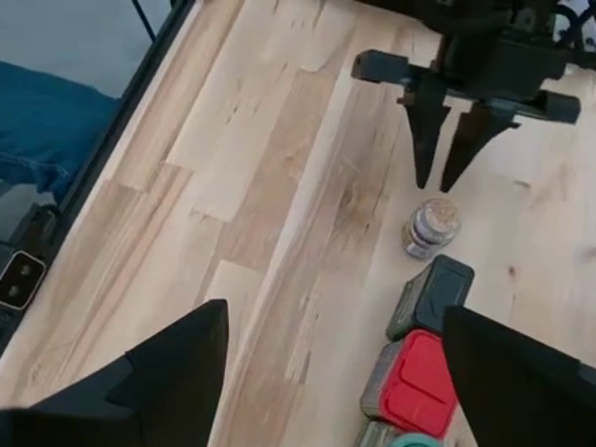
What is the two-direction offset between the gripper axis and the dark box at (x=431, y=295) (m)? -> The gripper should go 0.085 metres right and 0.087 metres down.
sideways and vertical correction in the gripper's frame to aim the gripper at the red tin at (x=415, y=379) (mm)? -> The sideways and vertical offset from the gripper's axis to the red tin at (x=415, y=379) is 68 millimetres right and 130 millimetres down.
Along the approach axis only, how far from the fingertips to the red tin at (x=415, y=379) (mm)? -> Approx. 148 millimetres.
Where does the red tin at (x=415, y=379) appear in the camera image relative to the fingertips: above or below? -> In the camera image, the red tin at (x=415, y=379) is below the fingertips.
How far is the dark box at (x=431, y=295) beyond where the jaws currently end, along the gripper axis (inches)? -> Estimated 7.3 inches.
